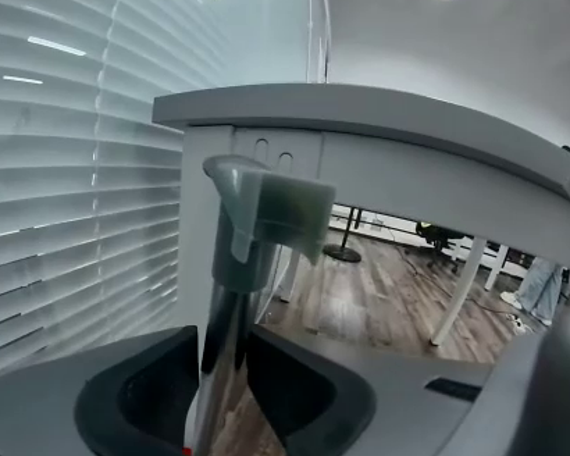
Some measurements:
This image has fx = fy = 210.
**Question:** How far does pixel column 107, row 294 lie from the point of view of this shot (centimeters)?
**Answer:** About 15.2 centimeters.

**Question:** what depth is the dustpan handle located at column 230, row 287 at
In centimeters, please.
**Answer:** About 7.1 centimeters.

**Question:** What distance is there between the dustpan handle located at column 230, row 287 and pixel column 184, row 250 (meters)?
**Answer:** About 0.121 meters.

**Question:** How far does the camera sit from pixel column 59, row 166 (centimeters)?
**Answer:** About 8.8 centimeters.

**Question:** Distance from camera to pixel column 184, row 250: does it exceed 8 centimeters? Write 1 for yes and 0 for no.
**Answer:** 1

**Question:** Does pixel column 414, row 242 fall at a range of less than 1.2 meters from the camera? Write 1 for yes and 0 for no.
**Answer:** 0

